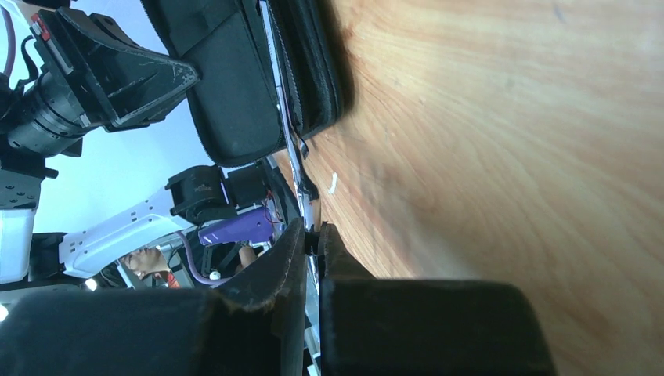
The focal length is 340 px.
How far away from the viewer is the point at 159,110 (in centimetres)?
29.9

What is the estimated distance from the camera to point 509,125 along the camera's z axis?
0.067 metres

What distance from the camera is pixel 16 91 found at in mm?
294

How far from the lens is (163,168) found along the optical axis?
80.9 centimetres

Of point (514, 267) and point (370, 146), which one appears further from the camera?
point (370, 146)

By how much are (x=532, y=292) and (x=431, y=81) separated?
5.5cm

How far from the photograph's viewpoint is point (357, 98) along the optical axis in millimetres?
133

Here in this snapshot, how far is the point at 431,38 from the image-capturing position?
0.262 feet

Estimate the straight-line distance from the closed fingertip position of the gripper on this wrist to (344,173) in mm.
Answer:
44

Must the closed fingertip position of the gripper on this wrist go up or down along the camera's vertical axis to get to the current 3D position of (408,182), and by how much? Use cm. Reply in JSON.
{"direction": "up", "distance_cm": 1.9}

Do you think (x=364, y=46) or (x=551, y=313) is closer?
(x=551, y=313)

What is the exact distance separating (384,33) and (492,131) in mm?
47

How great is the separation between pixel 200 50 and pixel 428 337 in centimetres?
28.3

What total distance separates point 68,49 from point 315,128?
0.816 feet

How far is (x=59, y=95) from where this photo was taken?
0.284 meters

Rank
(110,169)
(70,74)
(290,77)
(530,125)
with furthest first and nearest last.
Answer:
(110,169), (70,74), (290,77), (530,125)

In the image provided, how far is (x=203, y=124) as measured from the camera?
0.283 m

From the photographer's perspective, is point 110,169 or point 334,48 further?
point 110,169

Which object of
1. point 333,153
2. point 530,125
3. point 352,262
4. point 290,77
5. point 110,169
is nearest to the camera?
point 530,125

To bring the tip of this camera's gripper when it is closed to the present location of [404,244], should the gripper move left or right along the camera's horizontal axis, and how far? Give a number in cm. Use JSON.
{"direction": "right", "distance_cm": 3.7}

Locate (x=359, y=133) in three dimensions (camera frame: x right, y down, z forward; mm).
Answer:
(13, -22, 142)

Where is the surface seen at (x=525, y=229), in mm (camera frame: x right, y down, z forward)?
(42, 9, 71)

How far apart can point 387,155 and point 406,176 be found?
12 millimetres

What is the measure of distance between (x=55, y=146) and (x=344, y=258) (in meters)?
0.359

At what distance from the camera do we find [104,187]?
2.551ft

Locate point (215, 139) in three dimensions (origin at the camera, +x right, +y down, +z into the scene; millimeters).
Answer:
(-95, -39, 283)

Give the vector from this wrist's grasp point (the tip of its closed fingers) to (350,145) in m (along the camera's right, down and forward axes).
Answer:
(0.016, -0.037, 0.009)
